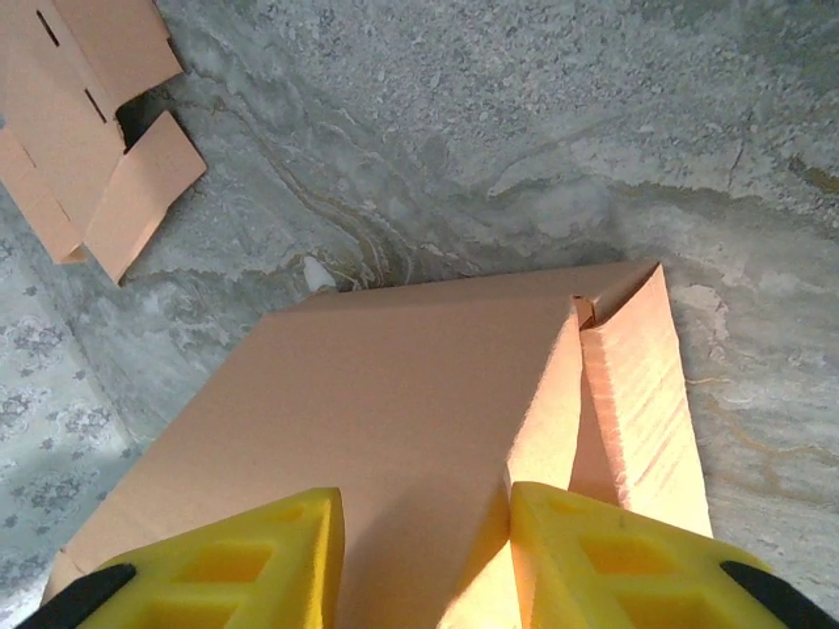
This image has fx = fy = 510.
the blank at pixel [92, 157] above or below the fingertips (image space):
above
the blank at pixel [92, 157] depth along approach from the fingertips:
10 inches
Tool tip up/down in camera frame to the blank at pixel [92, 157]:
up
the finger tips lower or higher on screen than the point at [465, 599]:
higher
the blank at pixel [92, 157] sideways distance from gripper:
left 8 inches
